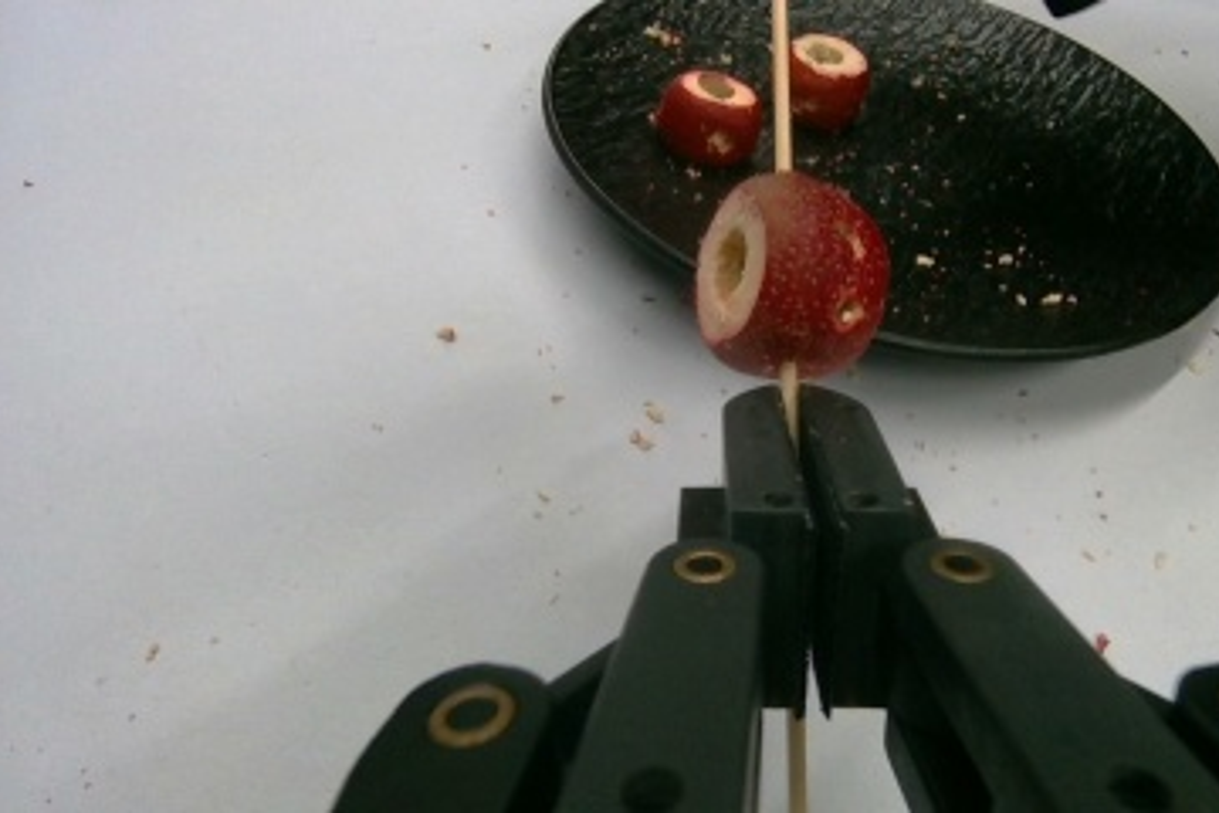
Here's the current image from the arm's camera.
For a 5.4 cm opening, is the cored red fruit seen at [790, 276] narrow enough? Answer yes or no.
yes

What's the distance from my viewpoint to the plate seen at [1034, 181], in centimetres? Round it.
Roughly 23 cm from the viewpoint.

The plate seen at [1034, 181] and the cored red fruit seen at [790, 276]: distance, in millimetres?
About 183 mm, straight-line.

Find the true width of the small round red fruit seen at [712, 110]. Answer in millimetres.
Just about 29 mm.

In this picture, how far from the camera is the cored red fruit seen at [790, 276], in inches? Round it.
Estimated at 3 in.

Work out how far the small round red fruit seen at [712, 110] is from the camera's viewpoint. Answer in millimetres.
Close to 201 mm.

